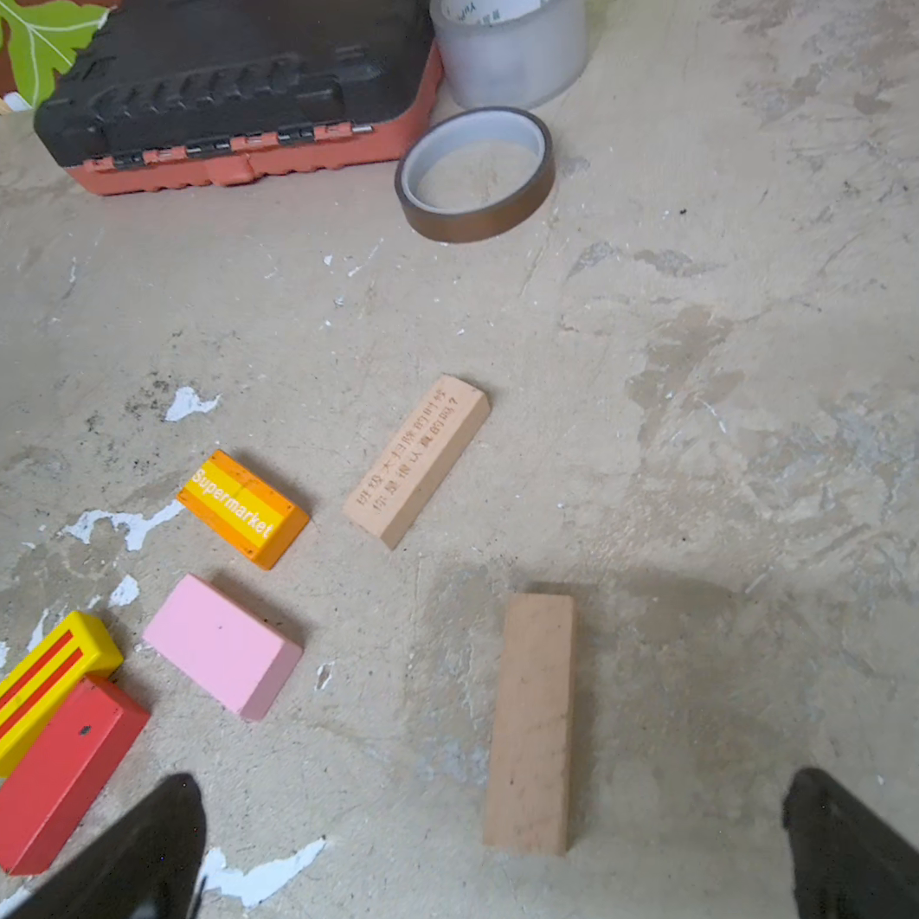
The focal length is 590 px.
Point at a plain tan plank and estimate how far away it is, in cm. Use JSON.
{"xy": [535, 669], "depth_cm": 20.1}
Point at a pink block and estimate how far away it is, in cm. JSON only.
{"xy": [207, 633], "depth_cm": 23.4}
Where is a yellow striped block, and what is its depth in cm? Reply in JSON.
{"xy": [10, 716], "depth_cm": 23.7}
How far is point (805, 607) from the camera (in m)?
0.20
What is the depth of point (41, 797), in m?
0.22
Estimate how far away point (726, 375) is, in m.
0.25
